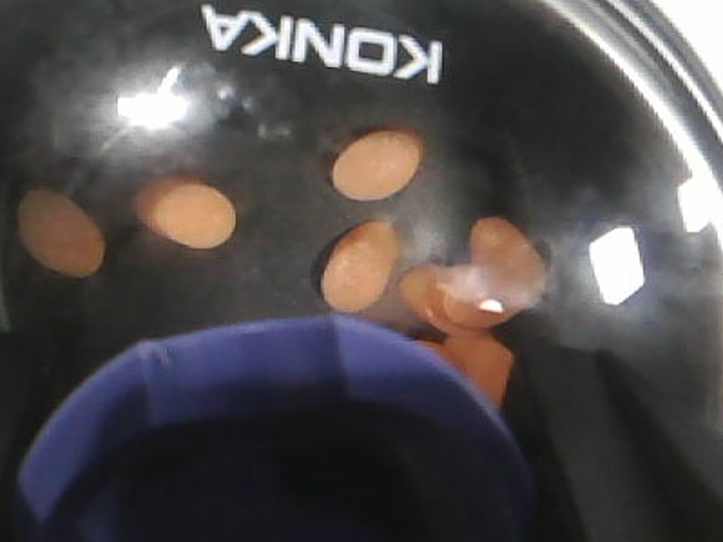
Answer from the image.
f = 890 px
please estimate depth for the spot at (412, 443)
The camera is 0.099m from the spot at (412, 443).
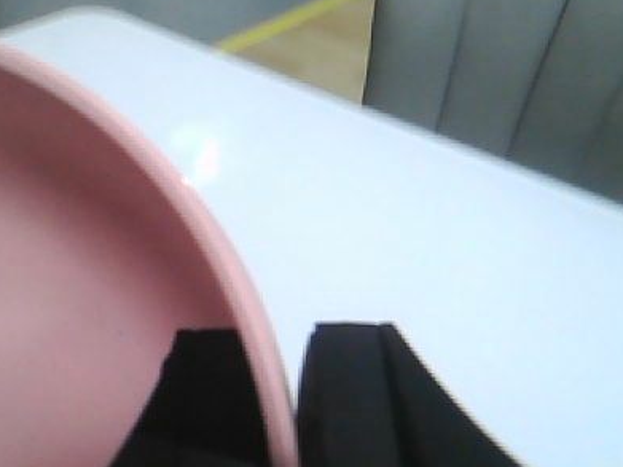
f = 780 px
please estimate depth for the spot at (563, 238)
The camera is 0.635m from the spot at (563, 238).
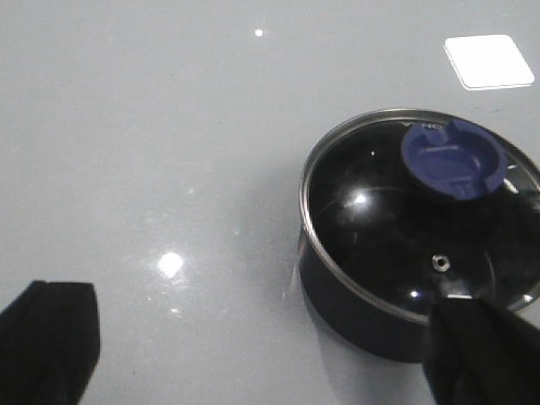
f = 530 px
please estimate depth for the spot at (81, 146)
The camera is 0.483m from the spot at (81, 146).
